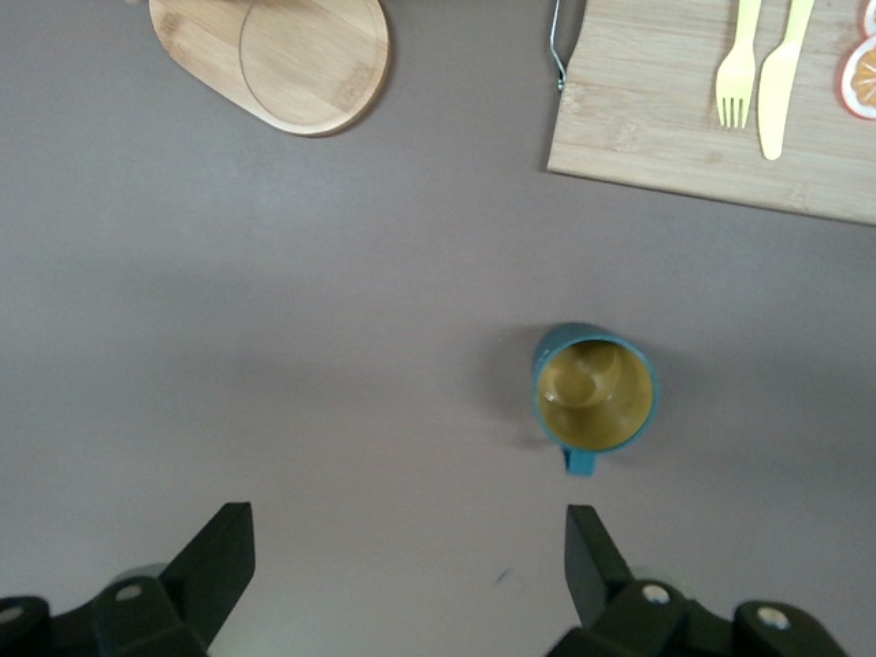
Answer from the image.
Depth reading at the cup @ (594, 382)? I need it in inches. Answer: 17.6
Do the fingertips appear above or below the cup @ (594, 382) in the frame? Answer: below
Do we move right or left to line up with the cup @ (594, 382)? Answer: right
